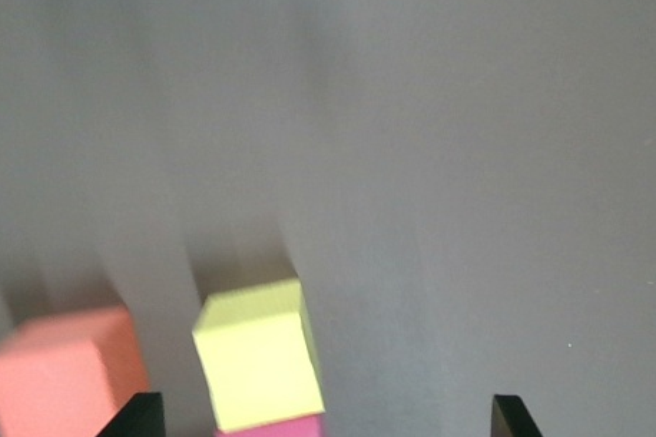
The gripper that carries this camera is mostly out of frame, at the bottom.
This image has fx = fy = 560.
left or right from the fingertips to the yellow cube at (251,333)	left
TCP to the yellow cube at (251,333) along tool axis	13.3 cm
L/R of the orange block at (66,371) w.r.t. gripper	left
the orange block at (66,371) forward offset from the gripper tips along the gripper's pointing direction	13.4 cm
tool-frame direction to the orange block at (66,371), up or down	down
